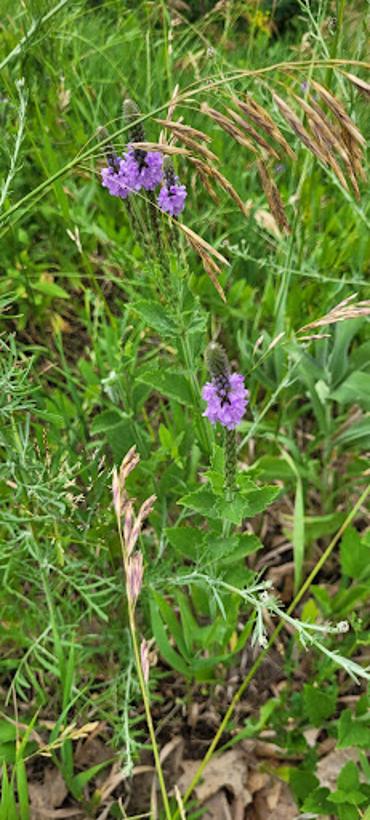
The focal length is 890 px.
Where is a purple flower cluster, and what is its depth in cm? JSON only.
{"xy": [144, 178], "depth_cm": 45.8}
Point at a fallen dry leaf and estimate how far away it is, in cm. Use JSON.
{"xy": [218, 777], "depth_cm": 54.0}
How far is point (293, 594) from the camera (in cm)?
61.9
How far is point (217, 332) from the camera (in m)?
0.697
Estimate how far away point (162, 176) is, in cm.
45.6
